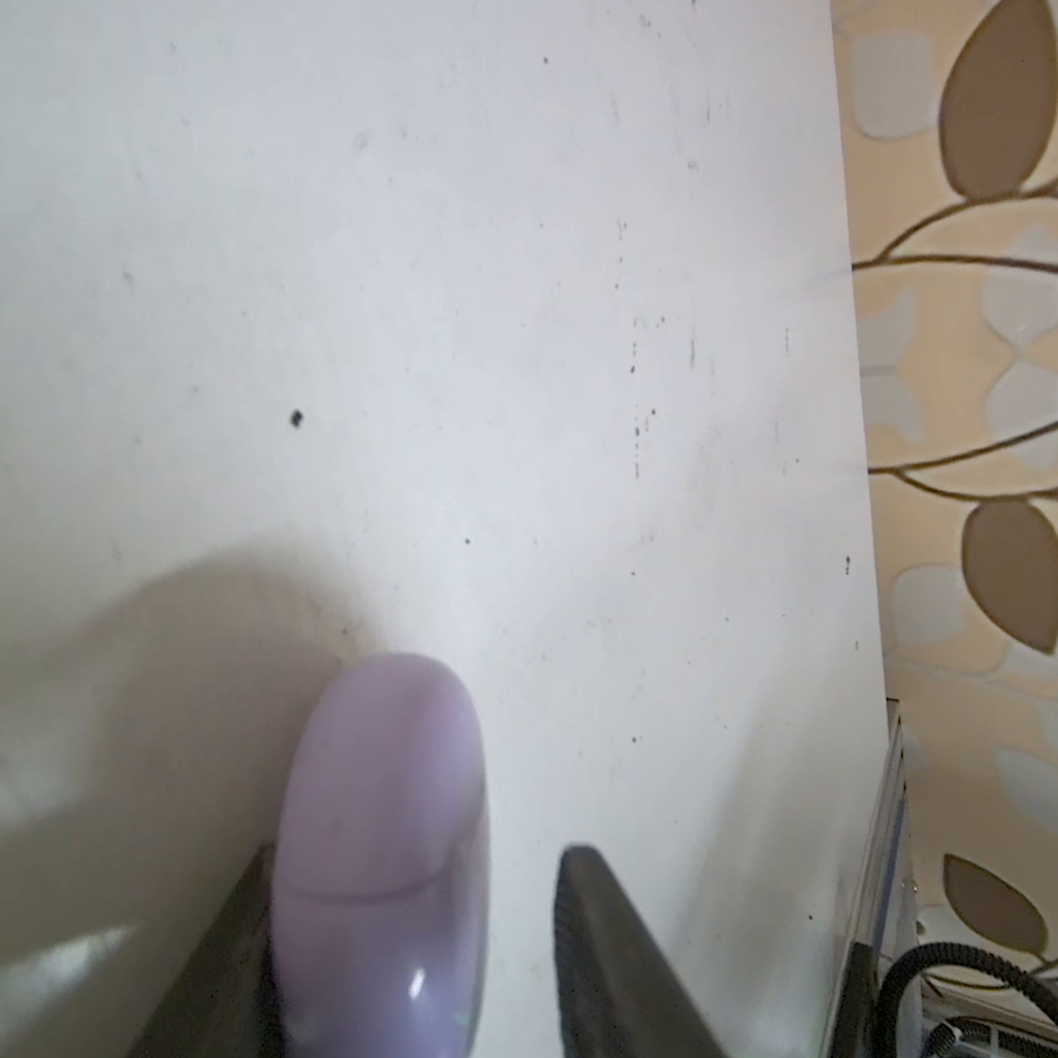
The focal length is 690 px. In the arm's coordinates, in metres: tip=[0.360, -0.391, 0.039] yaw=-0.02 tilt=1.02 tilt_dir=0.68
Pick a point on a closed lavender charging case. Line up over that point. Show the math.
Closed lavender charging case: pixel (377, 874)
Going straight down, the gripper lands at: (345, 852)
Gap right in the picture ~ -0.020 m, after correcting for the viewing angle (in raw pixels, the point is right of the landing spot)
Gap up in the picture ~ 0.010 m, after correcting for the viewing angle (in raw pixels, the point is below the landing spot)
Picture right, in the arm's axes = (cos(yaw), sin(yaw)) = (cos(-0.02), sin(-0.02)) = (1.000, -0.020)
Picture up, in the arm's axes = (-sin(yaw), cos(yaw)) = (0.020, 1.000)
Move = gap right * picture right + gap up * picture up = -0.020 * (1.000, -0.020) + 0.010 * (0.020, 1.000) = (-0.020, 0.010) m
Goal = tip + move = (0.360, -0.391) + (-0.020, 0.010) = (0.340, -0.381) m
Distance to move = sqrt((-0.020)**2 + 0.010**2) = 0.022 m
Lined up before moving (within 0.02 m)? 0.022 >= 0.02, so no
